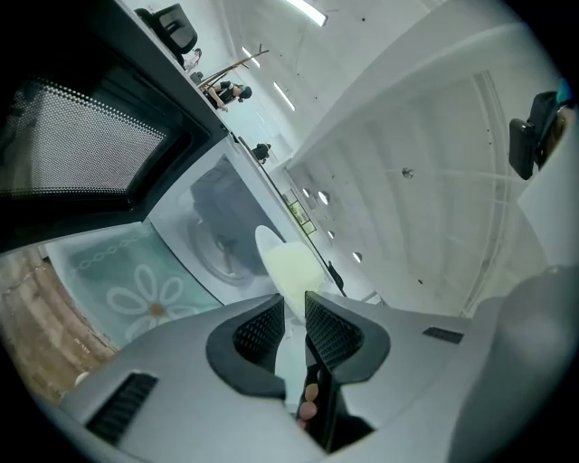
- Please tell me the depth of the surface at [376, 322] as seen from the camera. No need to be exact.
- 6 cm
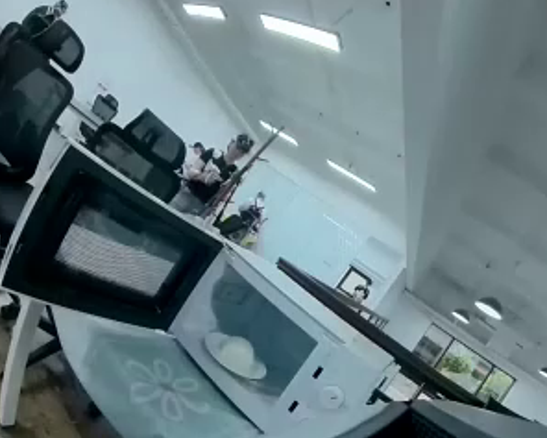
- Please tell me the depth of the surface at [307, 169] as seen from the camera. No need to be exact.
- 621 cm
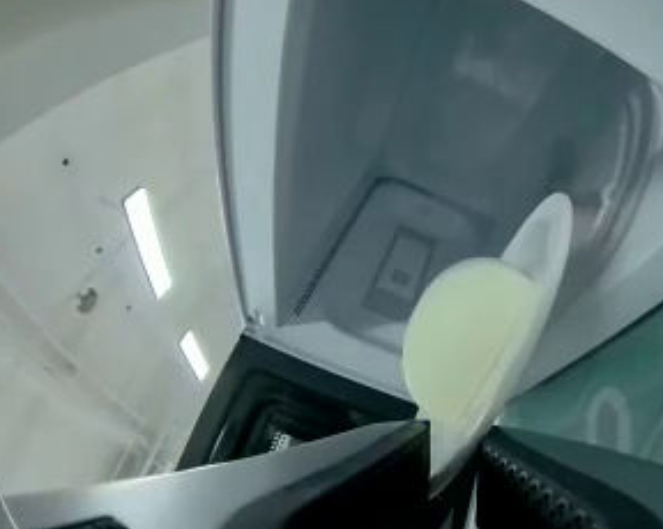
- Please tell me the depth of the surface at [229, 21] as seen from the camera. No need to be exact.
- 13 cm
